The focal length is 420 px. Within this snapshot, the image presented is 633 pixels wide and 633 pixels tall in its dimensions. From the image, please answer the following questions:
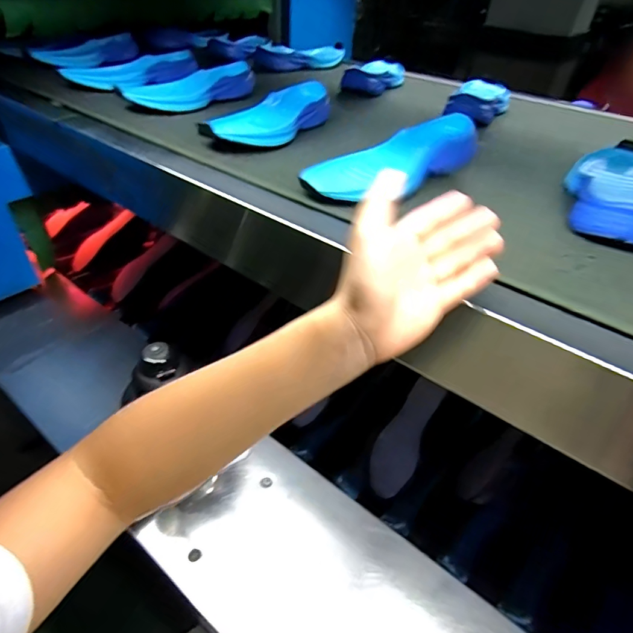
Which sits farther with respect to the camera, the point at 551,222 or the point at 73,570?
the point at 551,222

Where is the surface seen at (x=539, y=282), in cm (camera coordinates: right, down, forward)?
(19.2, -2.9, 36.5)

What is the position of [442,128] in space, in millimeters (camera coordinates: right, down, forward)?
(160, -238, 537)

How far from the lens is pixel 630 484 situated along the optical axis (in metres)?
0.650

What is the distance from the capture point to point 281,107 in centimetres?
65.7

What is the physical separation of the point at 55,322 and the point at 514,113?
3.110ft

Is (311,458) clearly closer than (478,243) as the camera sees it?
No

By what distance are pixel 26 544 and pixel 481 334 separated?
2.392 ft

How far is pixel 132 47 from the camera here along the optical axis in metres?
0.932

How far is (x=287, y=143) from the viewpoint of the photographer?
1.983 feet

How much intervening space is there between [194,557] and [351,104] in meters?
0.787

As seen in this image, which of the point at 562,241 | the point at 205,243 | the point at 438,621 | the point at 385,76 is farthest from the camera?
the point at 205,243

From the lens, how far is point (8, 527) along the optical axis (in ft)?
0.738

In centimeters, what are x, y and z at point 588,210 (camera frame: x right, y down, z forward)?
(27.1, -10.5, 42.3)

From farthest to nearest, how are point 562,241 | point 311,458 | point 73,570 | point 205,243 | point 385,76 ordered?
point 205,243, point 385,76, point 311,458, point 562,241, point 73,570

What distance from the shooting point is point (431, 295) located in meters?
0.298

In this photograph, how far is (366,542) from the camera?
57.4cm

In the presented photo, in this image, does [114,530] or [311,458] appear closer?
[114,530]

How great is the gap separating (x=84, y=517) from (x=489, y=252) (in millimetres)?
310

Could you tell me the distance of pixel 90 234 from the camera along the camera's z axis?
1017mm

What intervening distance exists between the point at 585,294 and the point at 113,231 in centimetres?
98.5

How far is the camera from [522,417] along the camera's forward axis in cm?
75.3

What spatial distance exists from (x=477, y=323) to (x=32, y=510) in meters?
0.719
